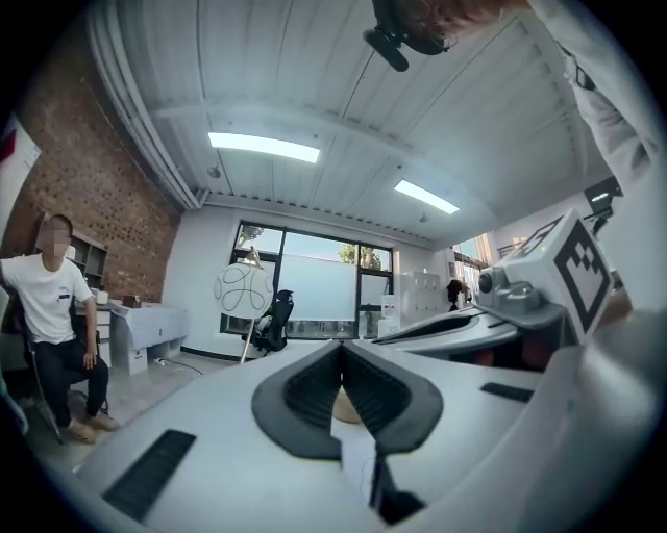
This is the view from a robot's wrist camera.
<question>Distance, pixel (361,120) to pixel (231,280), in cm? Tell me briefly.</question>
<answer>The direct distance between pixel (361,120) and pixel (231,280) works out to 190cm.</answer>
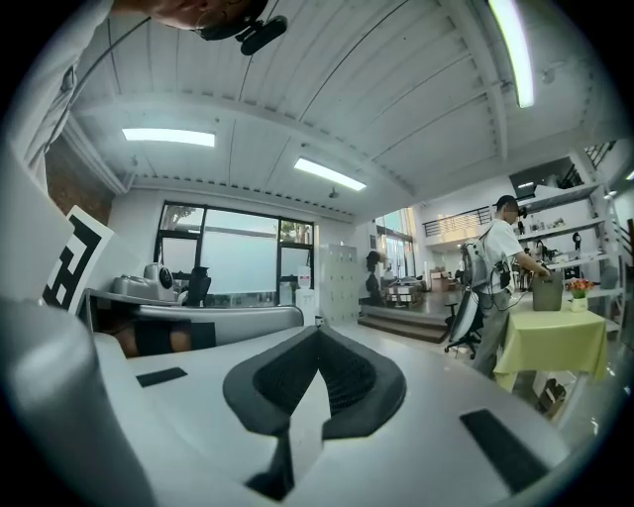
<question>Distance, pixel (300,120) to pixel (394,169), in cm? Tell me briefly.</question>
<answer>The direct distance between pixel (300,120) and pixel (394,169) works out to 175cm.</answer>
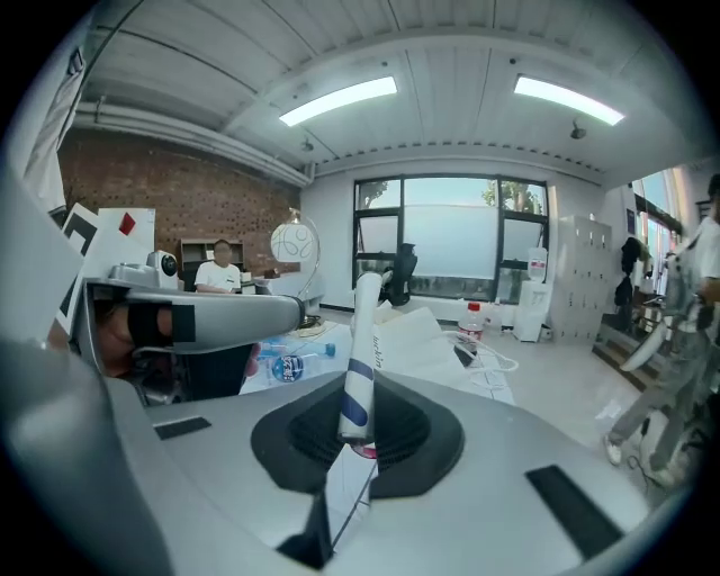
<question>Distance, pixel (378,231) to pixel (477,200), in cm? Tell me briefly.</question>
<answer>The direct distance between pixel (378,231) and pixel (477,200) works out to 180cm.</answer>
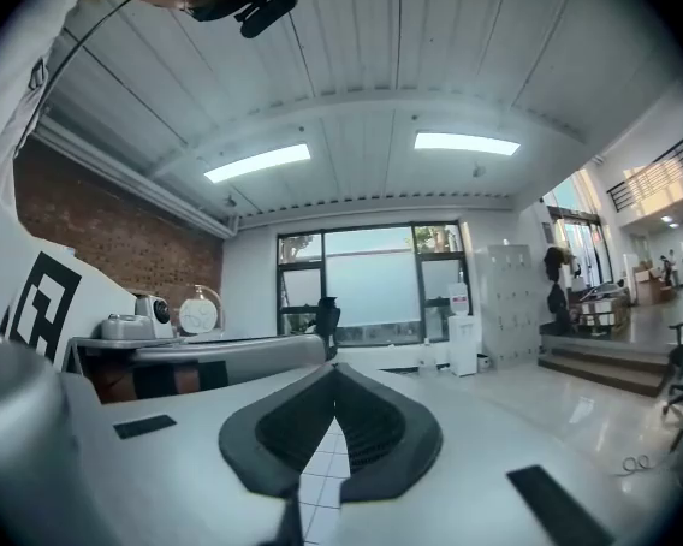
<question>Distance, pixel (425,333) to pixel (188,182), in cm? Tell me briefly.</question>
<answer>The direct distance between pixel (425,333) and pixel (188,182) works out to 433cm.</answer>
